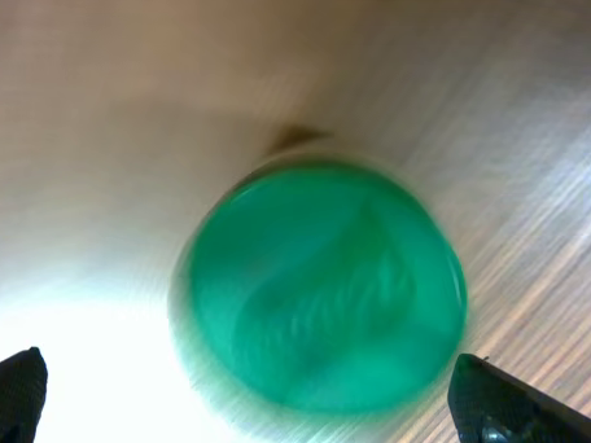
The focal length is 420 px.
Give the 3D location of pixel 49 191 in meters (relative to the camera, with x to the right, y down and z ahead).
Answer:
(-0.103, -0.013, 0.166)

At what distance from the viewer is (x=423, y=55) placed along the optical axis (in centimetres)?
15.8

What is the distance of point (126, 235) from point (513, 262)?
6.35 inches

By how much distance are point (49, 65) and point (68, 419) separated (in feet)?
0.55

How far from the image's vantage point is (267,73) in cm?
15.7

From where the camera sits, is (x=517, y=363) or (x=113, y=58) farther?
(x=517, y=363)

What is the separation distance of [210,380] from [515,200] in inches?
5.97

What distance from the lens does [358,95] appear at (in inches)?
6.34

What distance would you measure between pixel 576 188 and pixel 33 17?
0.717 feet

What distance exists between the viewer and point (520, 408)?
0.250 ft

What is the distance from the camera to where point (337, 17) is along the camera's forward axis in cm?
15.3

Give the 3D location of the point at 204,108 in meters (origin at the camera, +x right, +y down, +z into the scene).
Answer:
(-0.036, -0.044, 0.160)

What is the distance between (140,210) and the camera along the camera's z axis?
0.17 meters

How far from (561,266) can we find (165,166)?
0.17 meters

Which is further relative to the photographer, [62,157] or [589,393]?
[589,393]

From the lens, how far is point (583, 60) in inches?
6.34

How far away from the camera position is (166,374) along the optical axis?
0.19 m

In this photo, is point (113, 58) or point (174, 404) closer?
point (113, 58)

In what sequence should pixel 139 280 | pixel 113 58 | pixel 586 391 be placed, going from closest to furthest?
pixel 113 58 < pixel 139 280 < pixel 586 391

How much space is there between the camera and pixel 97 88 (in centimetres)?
15.6

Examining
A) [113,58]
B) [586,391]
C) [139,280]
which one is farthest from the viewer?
[586,391]

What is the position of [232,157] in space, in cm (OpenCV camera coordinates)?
(-2.5, -2.5, 16.5)

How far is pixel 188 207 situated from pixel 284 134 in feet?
0.16
